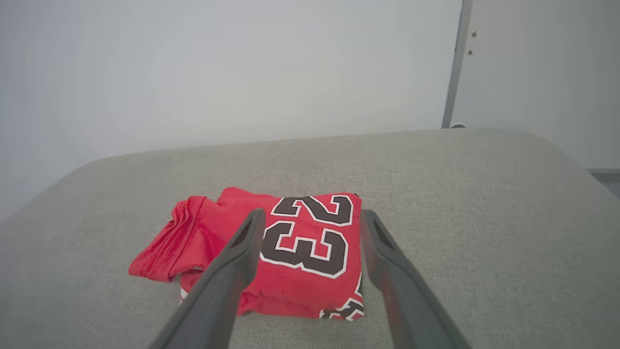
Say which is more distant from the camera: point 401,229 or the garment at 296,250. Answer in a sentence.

Given point 401,229 and the garment at 296,250, the farther one from the lens is point 401,229.

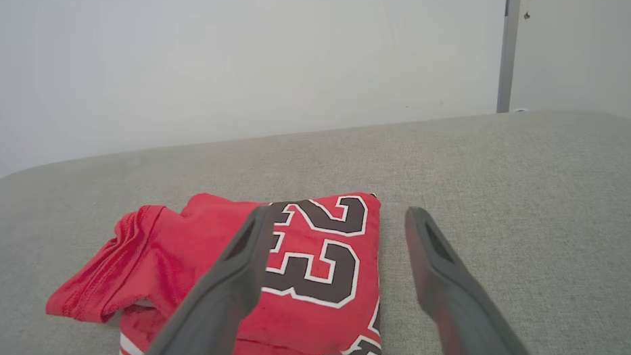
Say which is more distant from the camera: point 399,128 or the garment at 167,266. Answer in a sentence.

Given point 399,128 and the garment at 167,266, the farther one from the lens is point 399,128.

